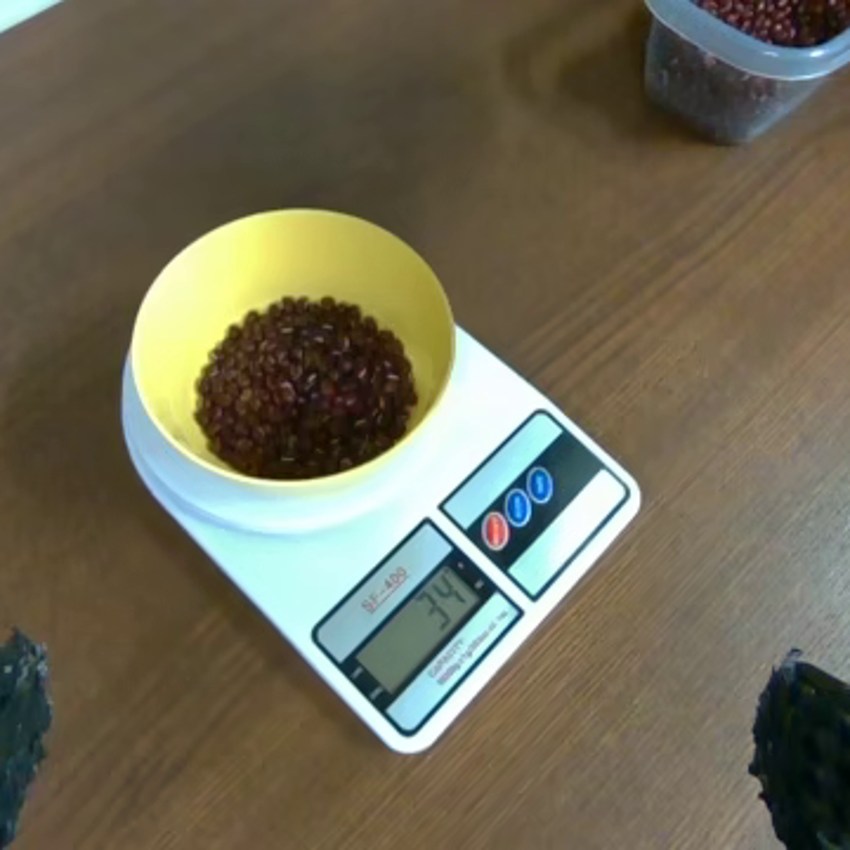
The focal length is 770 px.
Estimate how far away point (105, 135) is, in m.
0.442
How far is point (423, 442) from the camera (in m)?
0.308
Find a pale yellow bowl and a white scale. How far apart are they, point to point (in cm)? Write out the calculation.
Pale yellow bowl: at (289, 251), depth ≈ 32.2 cm
White scale: at (404, 574), depth ≈ 31.1 cm
Difference across the image ≈ 14.2 cm
Depth difference = 32.2 - 31.1 = 1.1 cm
Straight-line distance = sqrt(difference across the image^2 + depth difference^2) = sqrt(14.2^2 + 1.1^2) = 14.2 cm
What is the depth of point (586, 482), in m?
0.335
